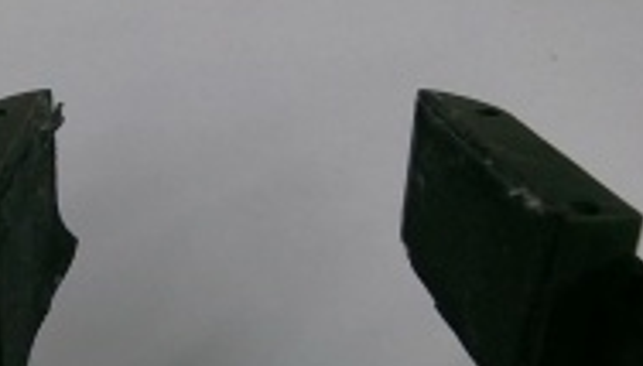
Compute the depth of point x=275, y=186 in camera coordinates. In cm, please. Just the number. 16.5
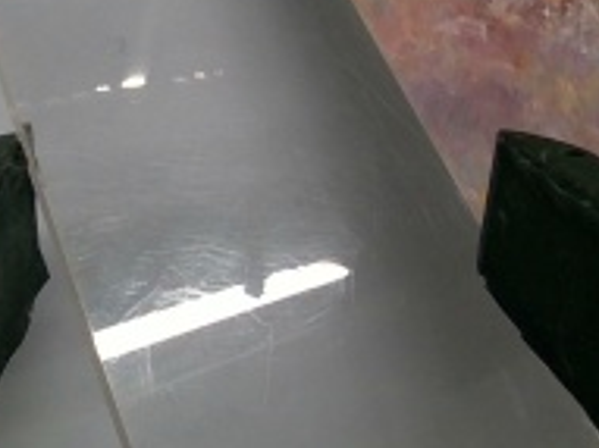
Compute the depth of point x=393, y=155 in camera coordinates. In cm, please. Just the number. 16.6
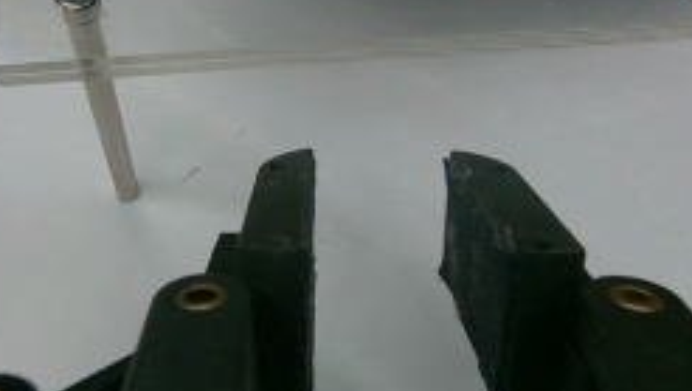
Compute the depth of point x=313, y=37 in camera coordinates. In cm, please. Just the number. 11.5
